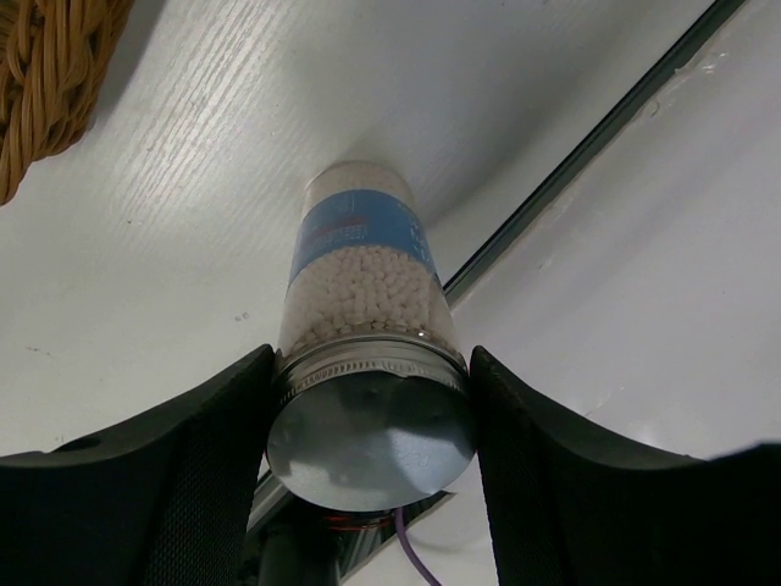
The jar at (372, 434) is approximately 5.0 cm in width.
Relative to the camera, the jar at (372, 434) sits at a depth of 11.7 cm.
